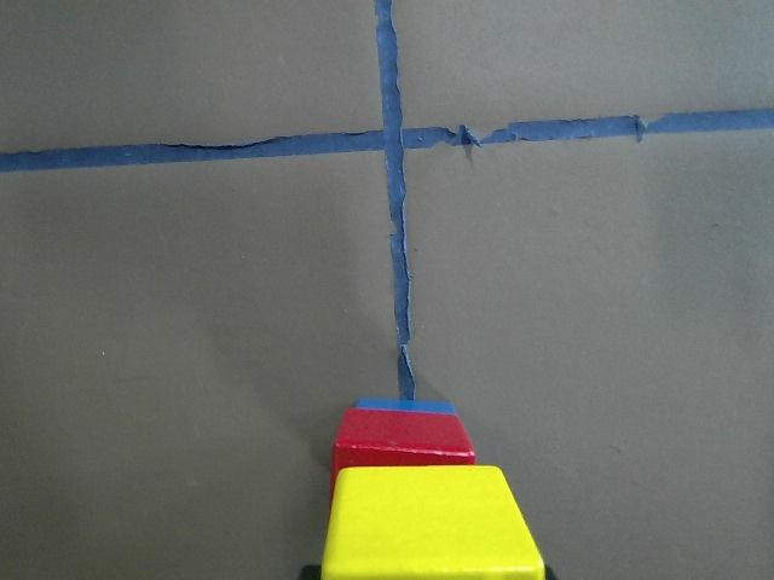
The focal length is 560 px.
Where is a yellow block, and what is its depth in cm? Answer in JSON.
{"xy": [439, 522], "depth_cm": 15.4}
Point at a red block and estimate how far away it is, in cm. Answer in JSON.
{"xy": [375, 438], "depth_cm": 20.2}
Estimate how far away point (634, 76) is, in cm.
28.3
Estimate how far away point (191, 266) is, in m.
0.288
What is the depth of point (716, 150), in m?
0.285
